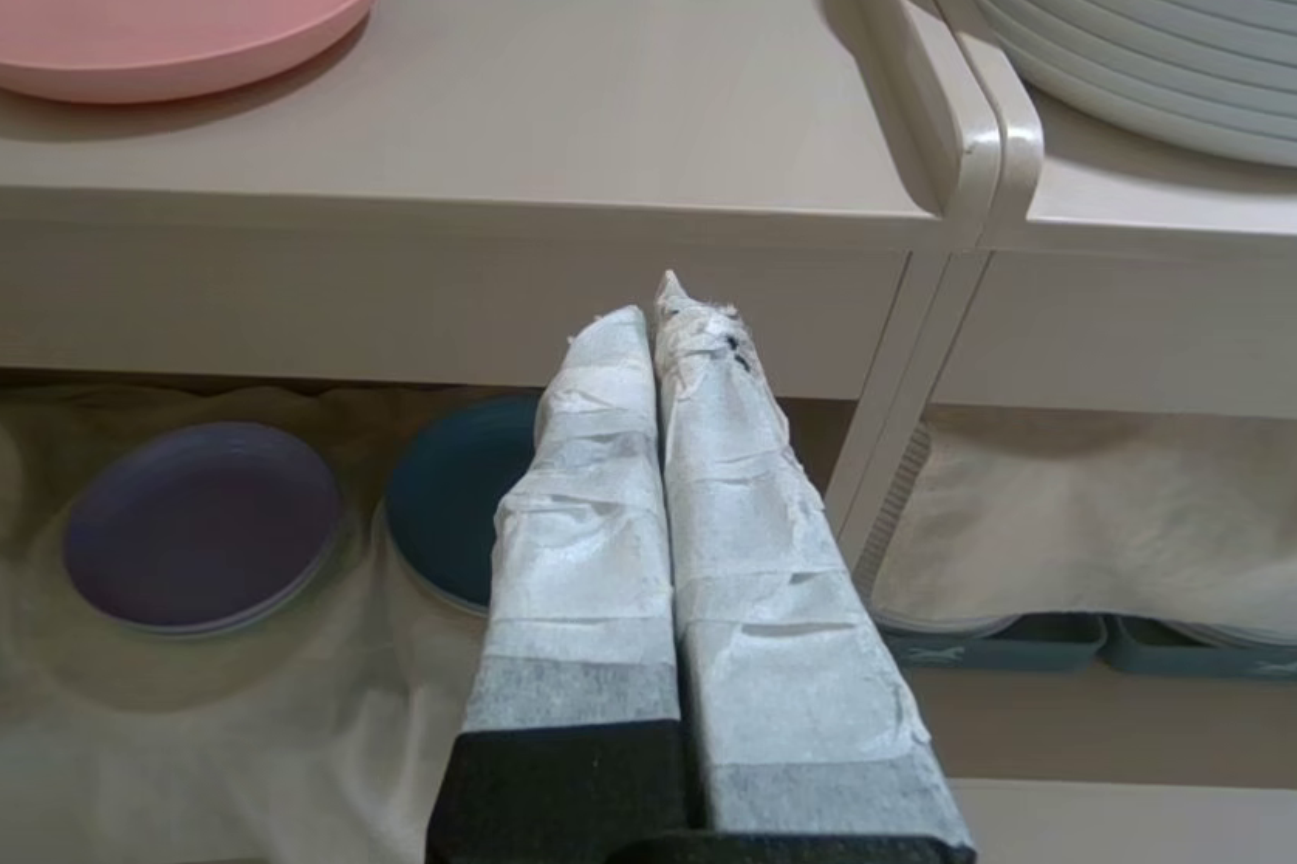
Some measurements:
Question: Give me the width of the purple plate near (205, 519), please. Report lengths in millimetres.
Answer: 192mm

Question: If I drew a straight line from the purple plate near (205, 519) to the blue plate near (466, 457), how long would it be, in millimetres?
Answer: 201mm

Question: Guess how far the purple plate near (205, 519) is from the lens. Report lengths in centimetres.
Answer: 75.0cm

